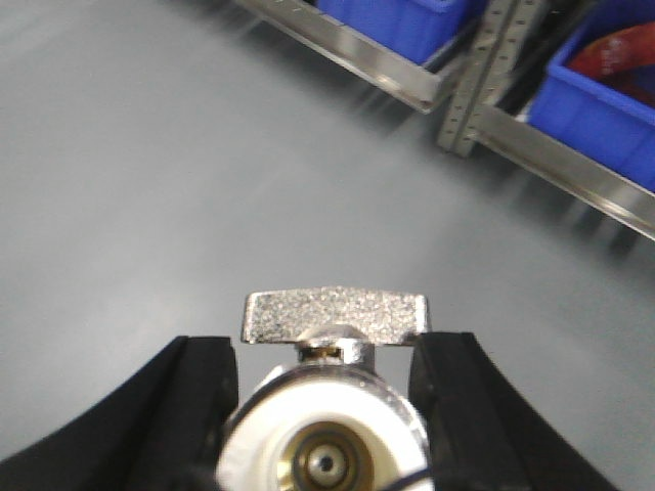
the spot at (258, 241) depth (metres): 1.3
the spot at (428, 392) depth (metres): 0.1
the spot at (530, 388) depth (metres): 1.1
the spot at (442, 182) depth (metres): 1.5
